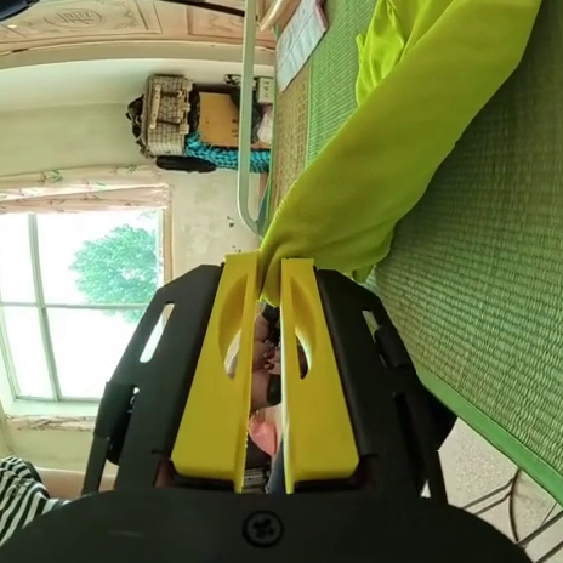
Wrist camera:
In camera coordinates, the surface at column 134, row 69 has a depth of 6 ft.
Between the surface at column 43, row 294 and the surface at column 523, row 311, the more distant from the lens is the surface at column 43, row 294.
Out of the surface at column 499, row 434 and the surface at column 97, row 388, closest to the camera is the surface at column 499, row 434.
